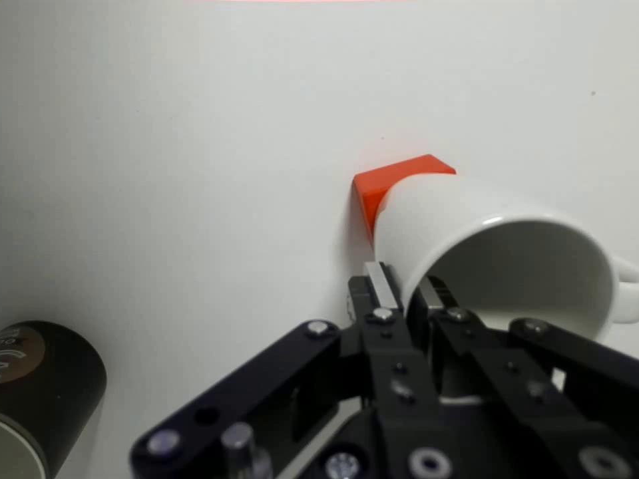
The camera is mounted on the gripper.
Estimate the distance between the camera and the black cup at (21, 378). 26.3 centimetres.
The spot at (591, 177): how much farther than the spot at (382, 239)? 9.5 centimetres.
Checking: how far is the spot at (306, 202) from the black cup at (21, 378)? 20.0 centimetres.
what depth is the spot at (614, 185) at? 29.5 centimetres.
